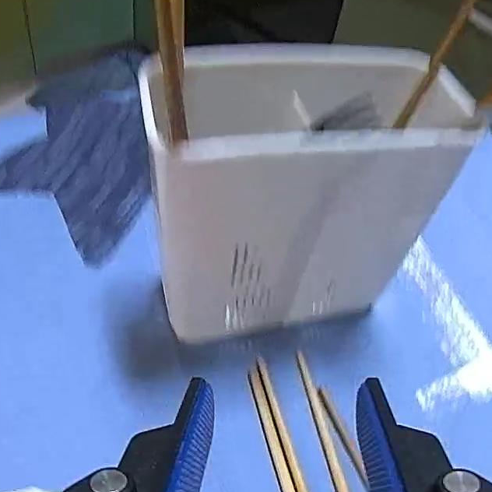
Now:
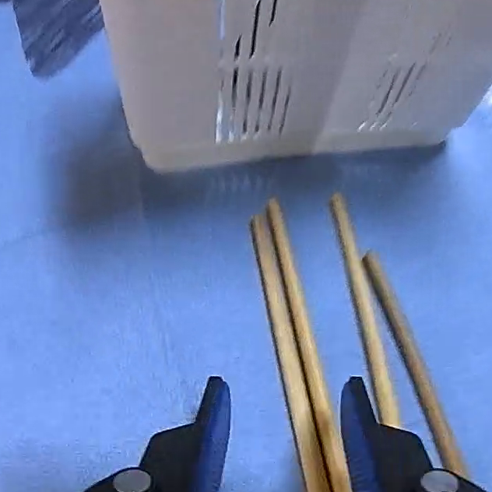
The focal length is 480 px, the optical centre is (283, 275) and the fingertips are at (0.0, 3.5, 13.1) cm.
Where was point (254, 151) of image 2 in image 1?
[248, 328]
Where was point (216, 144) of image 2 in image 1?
[224, 328]
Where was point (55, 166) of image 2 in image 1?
[114, 338]
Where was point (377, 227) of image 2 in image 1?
[326, 370]
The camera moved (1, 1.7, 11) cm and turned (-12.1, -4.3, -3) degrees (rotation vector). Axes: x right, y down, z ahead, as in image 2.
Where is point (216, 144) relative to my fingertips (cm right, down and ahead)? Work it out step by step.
Same point in image 1: (224, 328)
Lens distortion: small
Corrected for the turn = (224, 328) rotated by (12.1, 4.3, 3) degrees = (260, 224)
Disparity in y = 224 - 144 = 80 px
Pixels from centre = 224 - 275 = -51 px
Depth = (focal length * move down - pixels from centre * move ahead) / disparity = (480 * 1.7 - (-51) * 11) / 80 = (816 - (-561)) / 80 = 1377 / 80 = 17.2 cm
Right of the camera ~ -2.5 cm
Down from the camera ~ -4.9 cm
From the fingertips = (right, down, depth) - fingertips = (-2.5, -4.9, 17.2) - (0.0, 3.5, 13.1) = (-2.5, -8.4, 4.1) cm
Between the fingers? no
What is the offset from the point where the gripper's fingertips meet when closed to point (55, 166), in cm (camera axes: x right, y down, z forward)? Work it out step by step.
Same point in image 1: (114, 338)
Lens distortion: too large to triangulate
Estimated depth ~ 17.2 cm
Right of the camera ~ -9.0 cm
Down from the camera ~ -4.3 cm
From the fingertips = (right, down, depth) - fingertips = (-9.0, -4.3, 17.2) - (0.0, 3.5, 13.1) = (-9.0, -7.8, 4.1) cm
Between the fingers? no
